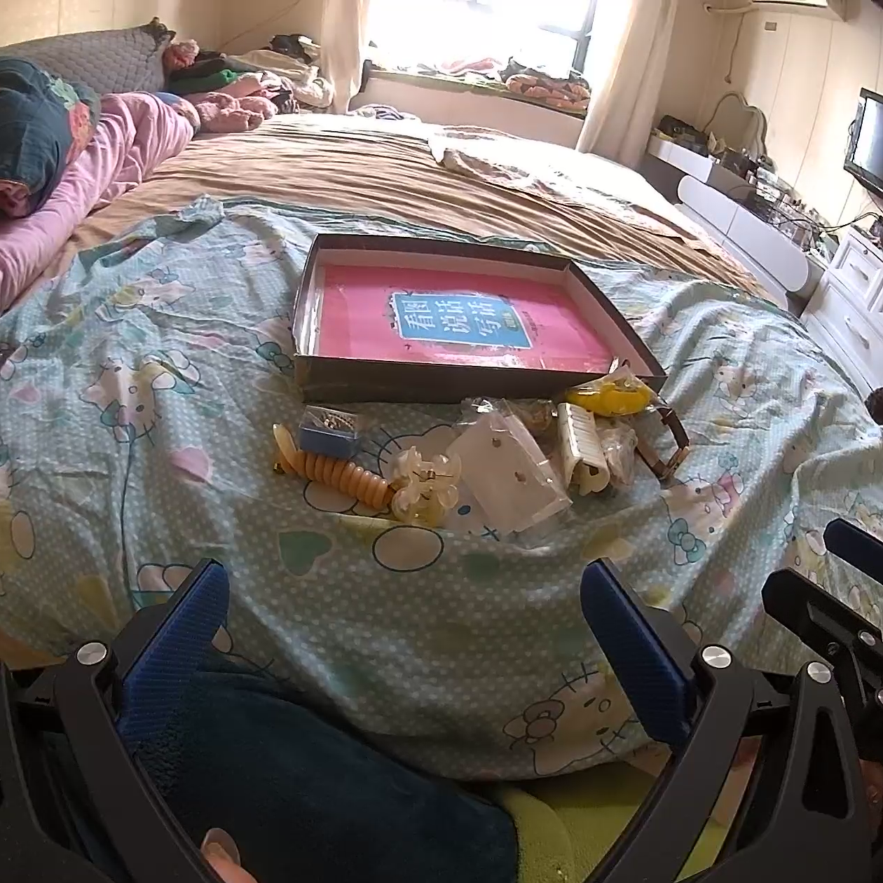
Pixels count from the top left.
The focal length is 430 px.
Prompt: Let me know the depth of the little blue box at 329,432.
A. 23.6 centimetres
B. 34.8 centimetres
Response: A

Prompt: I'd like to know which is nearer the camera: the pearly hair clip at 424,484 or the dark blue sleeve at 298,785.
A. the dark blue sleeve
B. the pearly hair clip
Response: A

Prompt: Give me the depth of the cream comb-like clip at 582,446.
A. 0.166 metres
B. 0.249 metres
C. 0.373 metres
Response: B

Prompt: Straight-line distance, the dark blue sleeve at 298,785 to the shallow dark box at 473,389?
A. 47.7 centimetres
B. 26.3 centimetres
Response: B

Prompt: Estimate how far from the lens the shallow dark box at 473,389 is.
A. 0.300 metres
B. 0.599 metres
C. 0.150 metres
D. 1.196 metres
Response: A

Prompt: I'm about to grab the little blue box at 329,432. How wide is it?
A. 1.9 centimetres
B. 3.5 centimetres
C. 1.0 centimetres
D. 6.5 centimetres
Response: B

